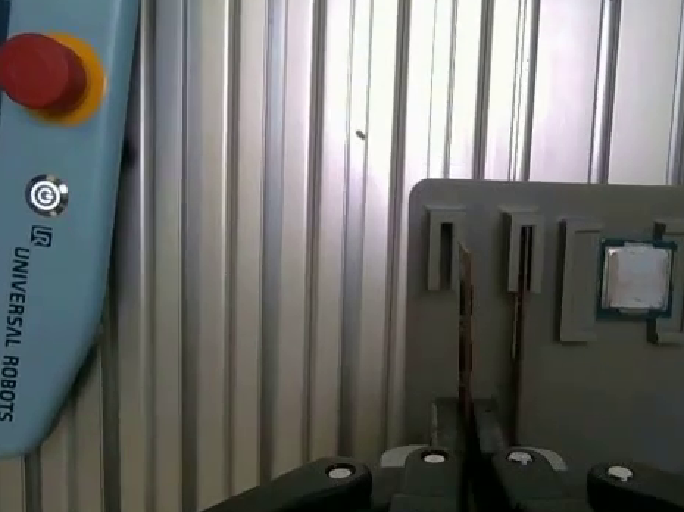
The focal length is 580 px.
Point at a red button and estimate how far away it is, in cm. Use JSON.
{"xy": [40, 72], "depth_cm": 22.2}
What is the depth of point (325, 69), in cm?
27.6
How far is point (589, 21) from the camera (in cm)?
27.7
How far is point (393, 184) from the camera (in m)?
0.283
